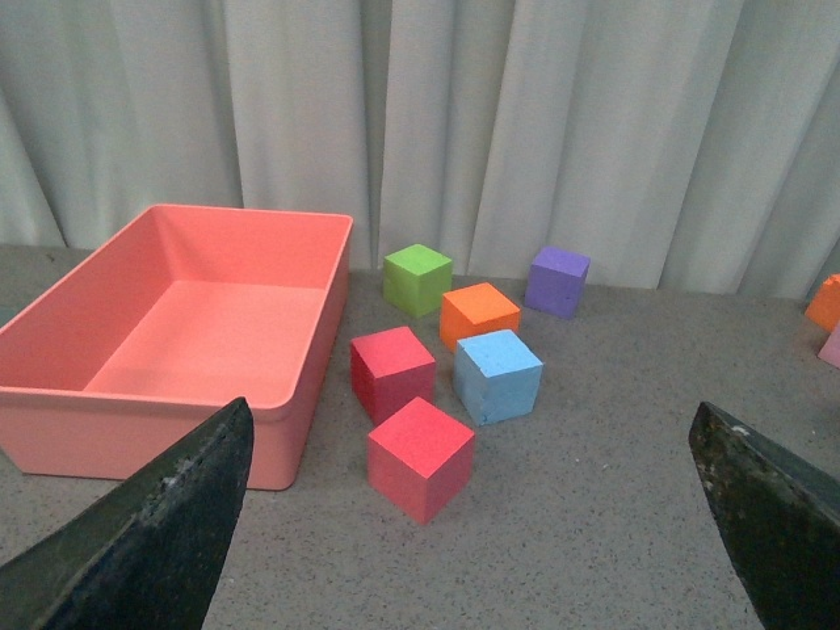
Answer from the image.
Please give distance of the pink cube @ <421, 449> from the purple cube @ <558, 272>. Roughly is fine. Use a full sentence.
The distance of the pink cube @ <421, 449> from the purple cube @ <558, 272> is about 13in.
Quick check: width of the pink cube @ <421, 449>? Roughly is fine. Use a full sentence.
A grasp on the pink cube @ <421, 449> requires a jaw opening of about 3in.
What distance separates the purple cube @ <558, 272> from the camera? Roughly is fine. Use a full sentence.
The purple cube @ <558, 272> lies at roughly 25in from the camera.
